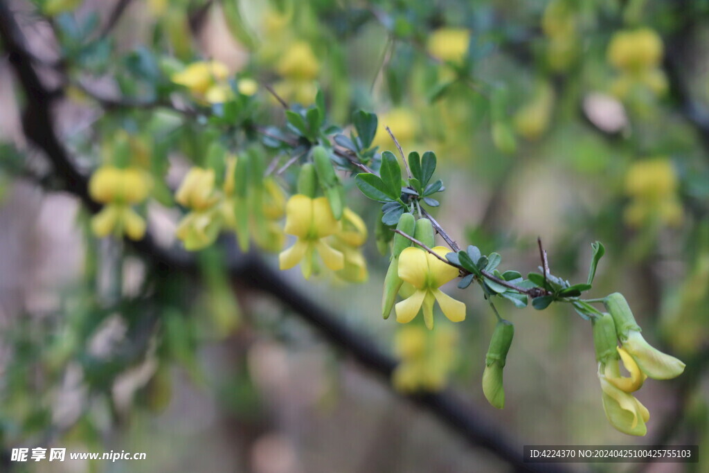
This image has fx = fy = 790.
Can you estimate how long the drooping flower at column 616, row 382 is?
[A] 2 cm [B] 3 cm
[B] 3 cm
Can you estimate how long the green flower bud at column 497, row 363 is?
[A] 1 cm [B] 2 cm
[B] 2 cm
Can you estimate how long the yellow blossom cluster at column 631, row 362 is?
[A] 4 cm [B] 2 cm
[A] 4 cm
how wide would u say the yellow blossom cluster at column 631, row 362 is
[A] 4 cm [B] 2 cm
[B] 2 cm
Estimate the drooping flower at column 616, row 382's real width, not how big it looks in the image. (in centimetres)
1 cm
